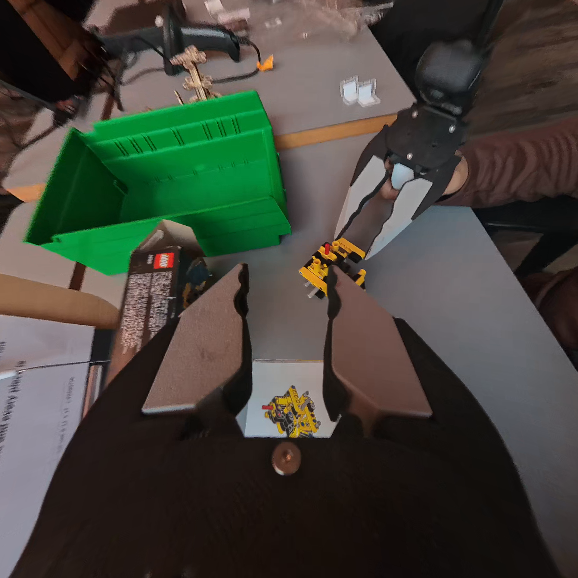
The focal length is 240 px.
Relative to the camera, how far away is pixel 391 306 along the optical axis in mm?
299

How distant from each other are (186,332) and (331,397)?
0.054 meters

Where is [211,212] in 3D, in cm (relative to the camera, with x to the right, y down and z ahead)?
(-8.5, -8.3, 26.5)

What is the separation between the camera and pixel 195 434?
65 mm

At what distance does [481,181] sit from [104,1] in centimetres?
128.2

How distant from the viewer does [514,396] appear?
24.5 centimetres

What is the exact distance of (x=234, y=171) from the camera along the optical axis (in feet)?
1.411

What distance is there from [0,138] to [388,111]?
3.016 meters

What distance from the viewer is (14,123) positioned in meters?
1.997

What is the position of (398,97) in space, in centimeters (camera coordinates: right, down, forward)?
(19.4, -34.0, 43.1)

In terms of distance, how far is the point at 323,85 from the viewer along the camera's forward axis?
471 millimetres

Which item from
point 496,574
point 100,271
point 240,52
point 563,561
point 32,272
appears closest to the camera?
point 496,574

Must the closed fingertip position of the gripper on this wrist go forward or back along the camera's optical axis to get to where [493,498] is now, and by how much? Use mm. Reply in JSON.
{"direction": "back", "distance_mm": 105}

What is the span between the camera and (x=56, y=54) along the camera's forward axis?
0.527 meters

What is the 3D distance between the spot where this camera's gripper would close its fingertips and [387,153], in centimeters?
21.6

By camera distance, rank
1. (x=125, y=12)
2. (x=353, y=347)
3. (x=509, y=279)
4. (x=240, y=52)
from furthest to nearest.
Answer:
(x=125, y=12)
(x=240, y=52)
(x=509, y=279)
(x=353, y=347)

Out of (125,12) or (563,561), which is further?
(125,12)

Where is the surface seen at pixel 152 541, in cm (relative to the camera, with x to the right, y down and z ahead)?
(-2.2, 4.1, 4.0)

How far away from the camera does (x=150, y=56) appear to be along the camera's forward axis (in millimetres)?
600

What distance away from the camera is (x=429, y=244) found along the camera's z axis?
1.082ft

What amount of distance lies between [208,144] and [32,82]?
1.321 ft

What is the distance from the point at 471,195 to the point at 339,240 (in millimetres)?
204

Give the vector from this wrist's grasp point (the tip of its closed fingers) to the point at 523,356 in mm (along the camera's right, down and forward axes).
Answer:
(251, 87, 107)

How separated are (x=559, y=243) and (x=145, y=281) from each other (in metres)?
0.665

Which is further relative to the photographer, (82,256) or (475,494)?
(82,256)

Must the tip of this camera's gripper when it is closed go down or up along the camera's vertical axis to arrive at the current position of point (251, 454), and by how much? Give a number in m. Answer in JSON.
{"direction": "down", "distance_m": 0.049}

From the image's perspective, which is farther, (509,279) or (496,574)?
(509,279)
